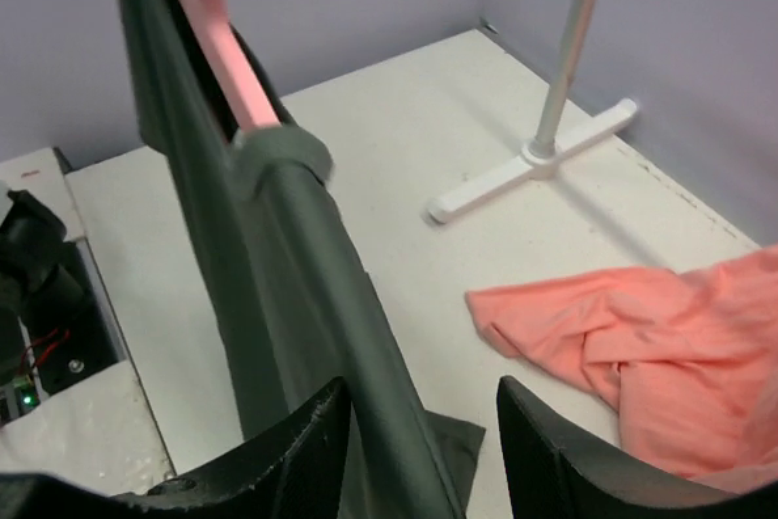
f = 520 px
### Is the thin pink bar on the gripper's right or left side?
left

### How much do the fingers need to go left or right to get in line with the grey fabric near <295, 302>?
3.9 cm left

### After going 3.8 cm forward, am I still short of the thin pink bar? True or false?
true

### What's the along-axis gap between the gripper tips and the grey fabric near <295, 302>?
1.9 cm

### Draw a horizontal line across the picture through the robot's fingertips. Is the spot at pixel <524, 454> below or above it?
below

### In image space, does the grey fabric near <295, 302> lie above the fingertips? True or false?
true

